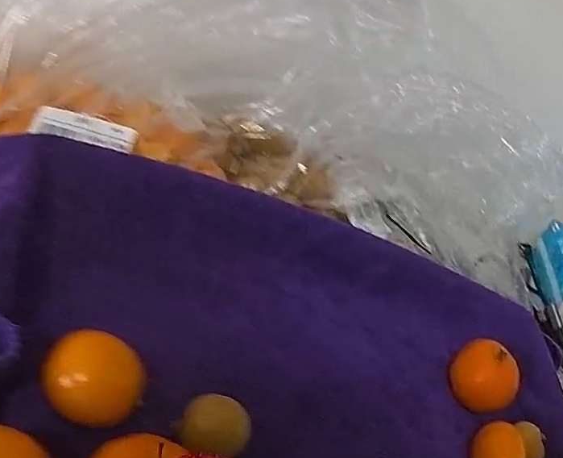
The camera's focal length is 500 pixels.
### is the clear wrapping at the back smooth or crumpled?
it's crumpled, with lots of wrinkles.

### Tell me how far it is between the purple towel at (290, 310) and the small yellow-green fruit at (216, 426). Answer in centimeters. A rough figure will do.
~10 cm

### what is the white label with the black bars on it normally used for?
scanning to identify a product

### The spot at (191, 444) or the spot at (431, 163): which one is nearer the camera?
the spot at (191, 444)

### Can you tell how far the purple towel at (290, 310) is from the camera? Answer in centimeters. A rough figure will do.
~25 cm

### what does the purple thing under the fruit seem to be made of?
it looks like it's made of soft fabric.

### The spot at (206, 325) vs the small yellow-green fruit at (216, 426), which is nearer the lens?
the small yellow-green fruit at (216, 426)

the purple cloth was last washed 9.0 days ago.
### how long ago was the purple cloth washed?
9.0 days ago

